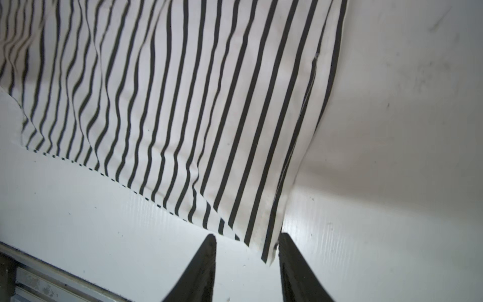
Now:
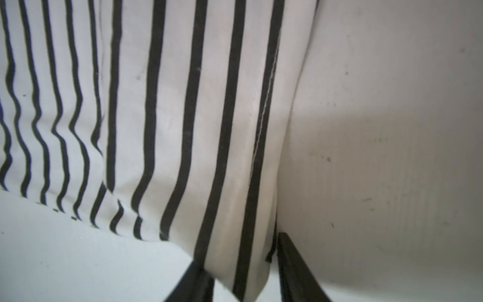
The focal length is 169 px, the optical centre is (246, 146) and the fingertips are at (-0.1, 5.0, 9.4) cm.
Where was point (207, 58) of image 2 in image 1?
[261, 140]
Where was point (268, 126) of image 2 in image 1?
[285, 177]
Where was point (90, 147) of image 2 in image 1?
[182, 167]
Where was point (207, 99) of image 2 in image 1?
[258, 159]
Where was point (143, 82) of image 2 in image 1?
[230, 146]
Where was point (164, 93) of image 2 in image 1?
[239, 153]
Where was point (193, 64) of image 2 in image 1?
[254, 142]
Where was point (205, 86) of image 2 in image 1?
[258, 153]
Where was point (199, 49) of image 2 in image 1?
[257, 135]
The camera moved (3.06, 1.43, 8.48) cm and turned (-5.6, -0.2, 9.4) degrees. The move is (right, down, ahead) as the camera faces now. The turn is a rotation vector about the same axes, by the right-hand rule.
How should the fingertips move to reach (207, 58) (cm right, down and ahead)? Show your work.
Same point in image 1: (261, 140)
Lens distortion: small
Without the rotation = (261, 140) rotated by (5.6, 0.2, -9.4) degrees = (259, 121)
Disparity in y = 121 - 58 = 63 px
Pixels from centre = 121 - 146 = -25 px
Depth = (focal length * move down - pixels from centre * move ahead) / disparity = (169 * 1.43 - (-25) * 8.48) / 63 = (241.67 - (-212)) / 63 = 453.67 / 63 = 7.2 cm
Right of the camera ≈ -1.7 cm
Down from the camera ≈ -3.5 cm
From the fingertips = (right, down, depth) - fingertips = (-1.7, -3.5, 7.2) - (-0.1, 5.0, 9.4) = (-1.6, -8.5, -2.2) cm
Between the fingers? no
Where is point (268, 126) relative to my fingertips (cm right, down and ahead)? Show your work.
Same point in image 1: (285, 177)
Lens distortion: small, but non-square pixels can throw off triangulation
Estimated depth ≈ 8.8 cm
Right of the camera = (x - centre x) * depth / focal length = (268 - 246) * 8.8 / 169 = 1.1 cm
Down from the camera = (y - centre y) * depth / focal length = (126 - 146) * 8.8 / 169 = -1.0 cm
From the fingertips = (right, down, depth) - fingertips = (1.1, -1.0, 8.8) - (-0.1, 5.0, 9.4) = (1.2, -6.0, -0.6) cm
Between the fingers? no
